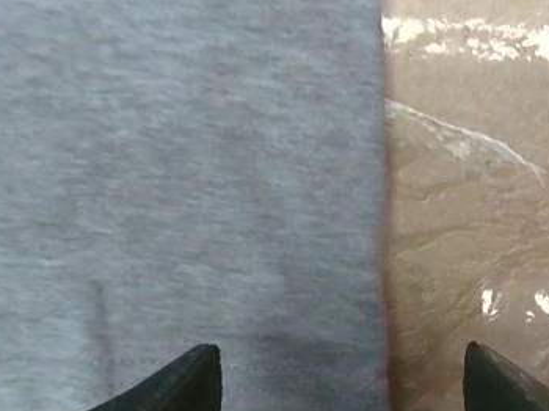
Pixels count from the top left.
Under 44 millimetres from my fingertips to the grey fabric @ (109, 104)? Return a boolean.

false

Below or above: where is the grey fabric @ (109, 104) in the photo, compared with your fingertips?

above

